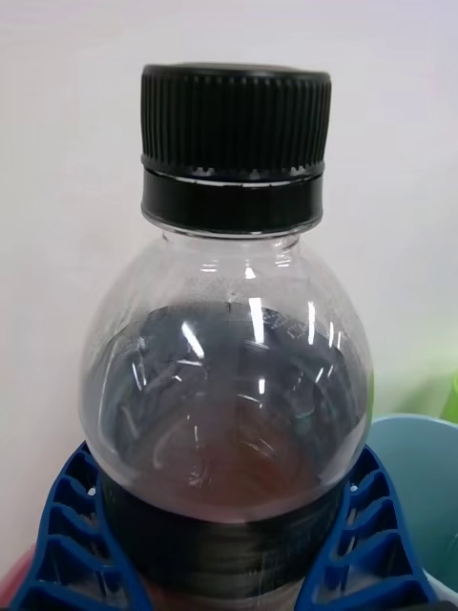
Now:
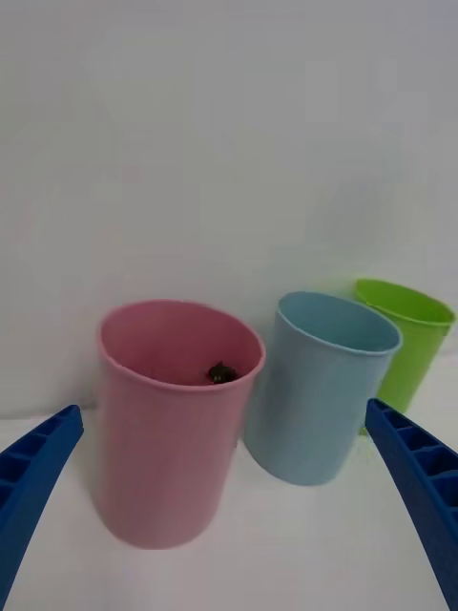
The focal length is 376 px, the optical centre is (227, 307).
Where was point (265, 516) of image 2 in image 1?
out of view
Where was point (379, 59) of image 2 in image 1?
out of view
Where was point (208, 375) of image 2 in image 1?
out of view
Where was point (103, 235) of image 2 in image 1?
[35, 358]
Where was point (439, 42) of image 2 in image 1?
out of view
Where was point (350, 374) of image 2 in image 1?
out of view
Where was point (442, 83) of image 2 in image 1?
out of view
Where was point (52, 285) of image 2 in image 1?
out of view
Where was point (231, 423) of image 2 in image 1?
out of view
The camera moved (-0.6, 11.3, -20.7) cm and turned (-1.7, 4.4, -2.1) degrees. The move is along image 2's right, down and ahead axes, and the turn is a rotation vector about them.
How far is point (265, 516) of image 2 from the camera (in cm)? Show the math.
In image 1: out of view, so can't triangulate
Estimated depth ≈ 45.4 cm
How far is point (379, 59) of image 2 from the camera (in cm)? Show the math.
In image 1: out of view, so can't triangulate
Estimated depth ≈ 50.3 cm
